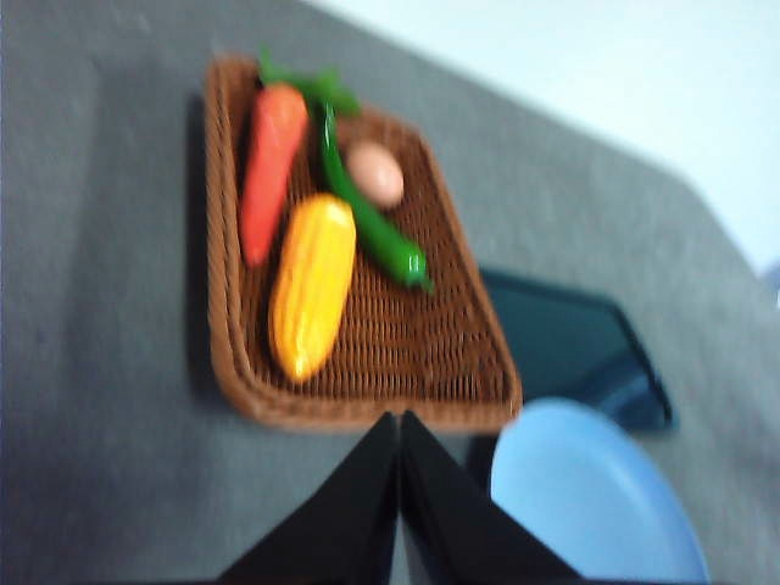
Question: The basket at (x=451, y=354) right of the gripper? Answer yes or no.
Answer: yes

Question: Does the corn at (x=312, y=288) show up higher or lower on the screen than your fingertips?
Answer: higher

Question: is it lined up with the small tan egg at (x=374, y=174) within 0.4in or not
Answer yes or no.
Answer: no

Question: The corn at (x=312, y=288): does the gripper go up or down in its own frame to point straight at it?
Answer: down

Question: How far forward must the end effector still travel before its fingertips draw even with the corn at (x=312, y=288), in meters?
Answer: 0.201m

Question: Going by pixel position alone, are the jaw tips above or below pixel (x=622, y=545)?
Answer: above

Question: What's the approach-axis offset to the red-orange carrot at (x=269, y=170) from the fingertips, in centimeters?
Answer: 27.4cm

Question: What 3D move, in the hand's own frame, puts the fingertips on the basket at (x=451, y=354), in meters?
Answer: right by 0.036m / down by 0.105m / forward by 0.244m

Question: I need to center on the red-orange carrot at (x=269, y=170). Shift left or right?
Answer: left

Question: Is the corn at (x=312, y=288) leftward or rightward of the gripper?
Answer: left

